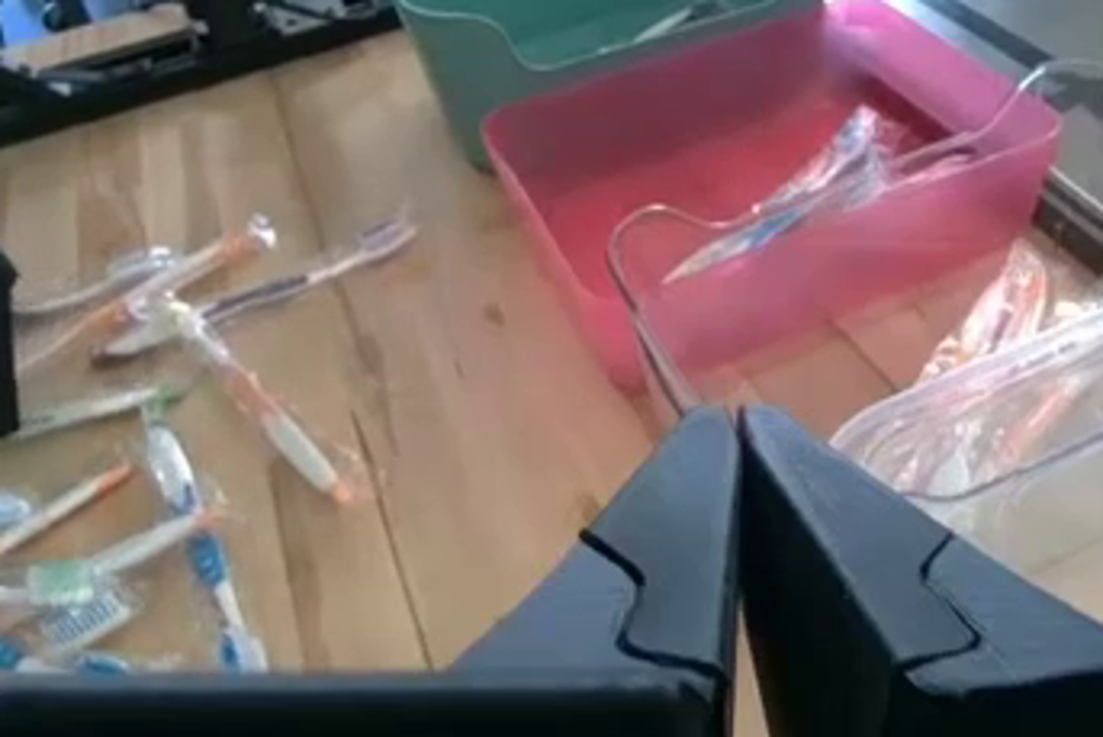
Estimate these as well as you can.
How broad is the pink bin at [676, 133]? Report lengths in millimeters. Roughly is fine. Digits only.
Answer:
258
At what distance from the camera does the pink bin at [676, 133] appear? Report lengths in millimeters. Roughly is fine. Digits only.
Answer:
628
